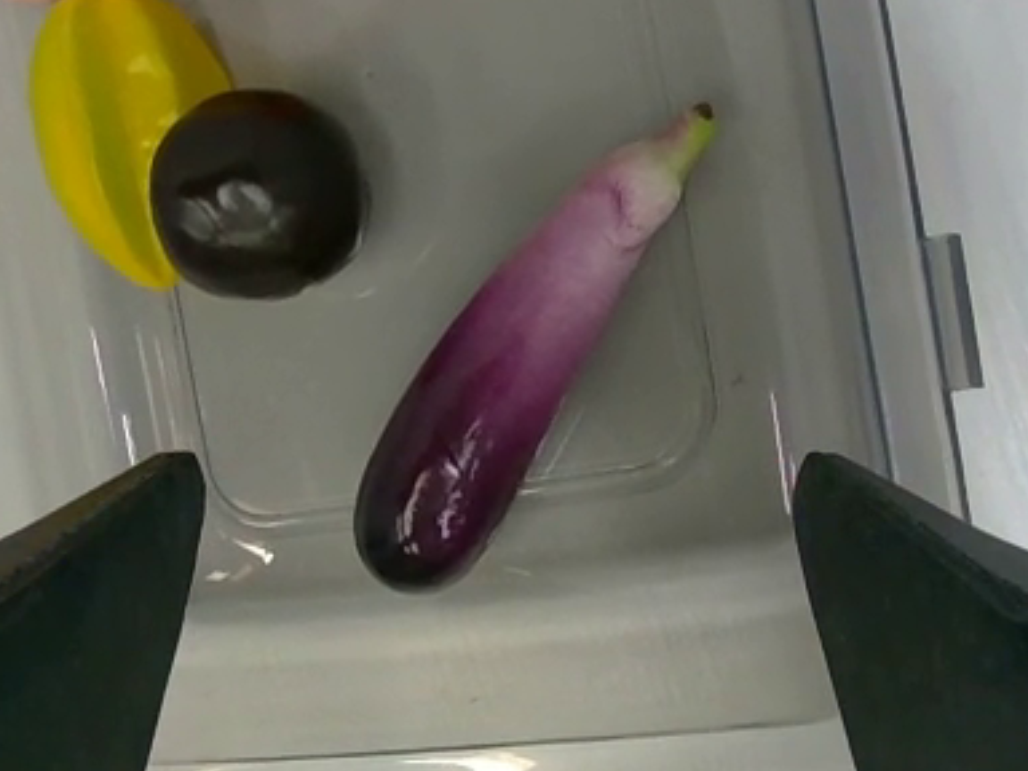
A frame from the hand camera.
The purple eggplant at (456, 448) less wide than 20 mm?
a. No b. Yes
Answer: a
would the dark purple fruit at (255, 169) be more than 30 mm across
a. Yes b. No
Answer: a
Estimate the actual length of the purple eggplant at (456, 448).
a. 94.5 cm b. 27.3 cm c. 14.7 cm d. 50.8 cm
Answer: c
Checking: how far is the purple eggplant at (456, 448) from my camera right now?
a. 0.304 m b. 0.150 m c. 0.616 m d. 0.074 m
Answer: a
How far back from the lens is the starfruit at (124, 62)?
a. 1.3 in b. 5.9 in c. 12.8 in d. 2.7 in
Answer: c
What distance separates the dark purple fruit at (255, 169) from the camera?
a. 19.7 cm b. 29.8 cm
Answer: b
